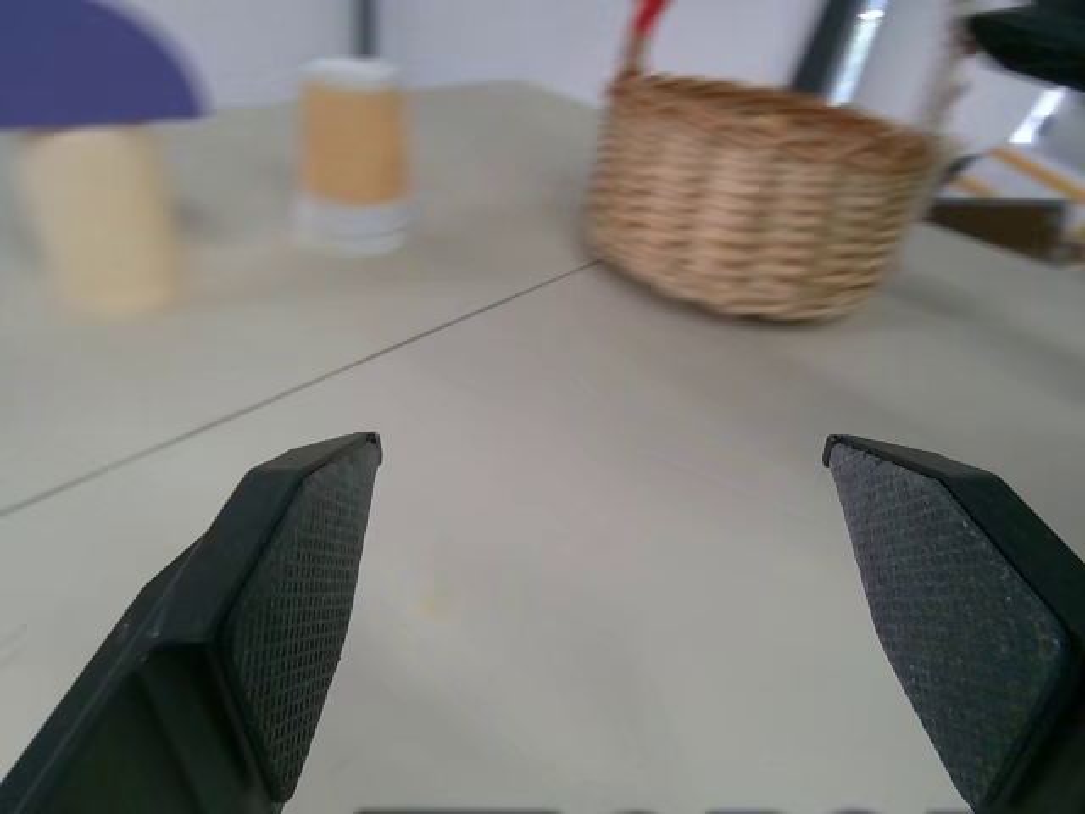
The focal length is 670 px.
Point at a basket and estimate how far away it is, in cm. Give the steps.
Position in the image: (763, 223)
Endpoints: (595, 161), (945, 161)
Size in the image = 945 - 595 = 350 px
True size ≈ 20.0 cm
Distance = focal length * true size / size in the image = 670 * 20.0 / 350 = 38.3 cm
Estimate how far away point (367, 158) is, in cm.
38.4
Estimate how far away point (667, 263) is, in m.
0.39
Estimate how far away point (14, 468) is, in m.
0.24
